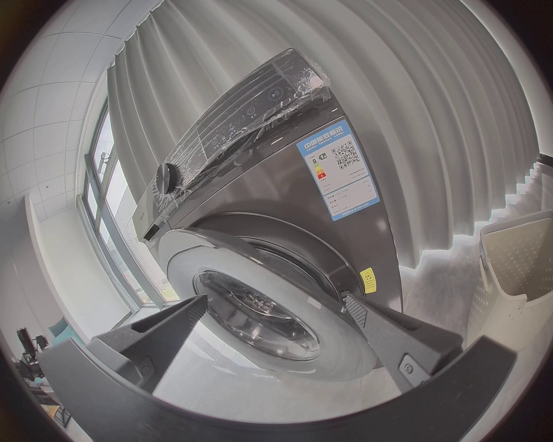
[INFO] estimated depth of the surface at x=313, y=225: 202 millimetres.
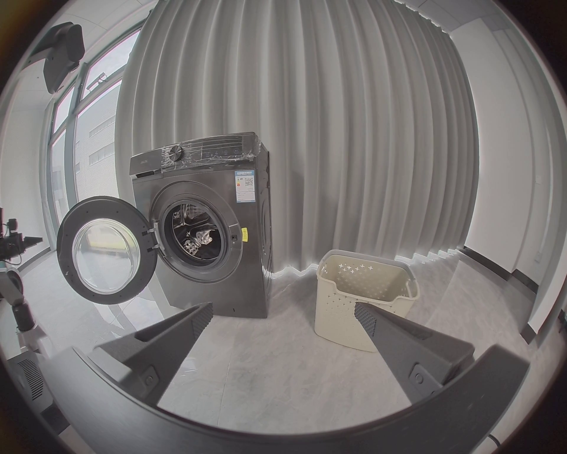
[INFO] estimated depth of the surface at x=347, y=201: 984 millimetres.
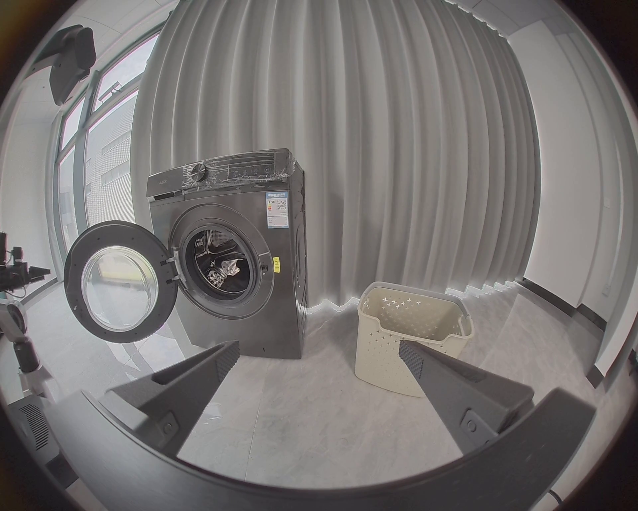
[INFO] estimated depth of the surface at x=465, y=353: 659 millimetres.
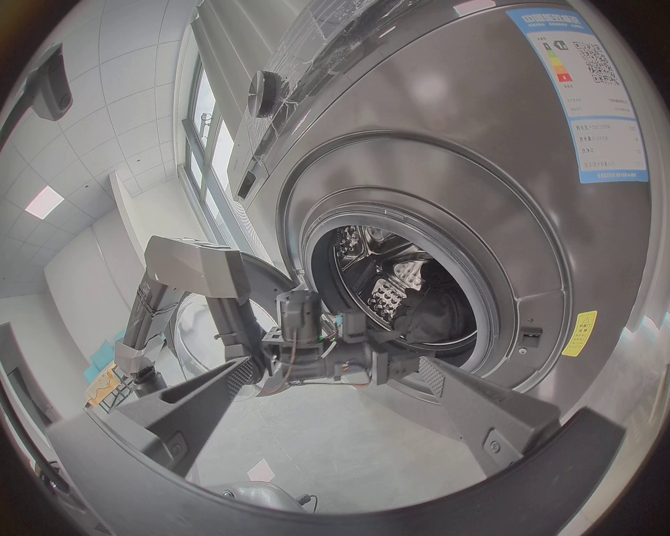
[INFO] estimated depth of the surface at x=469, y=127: 75 millimetres.
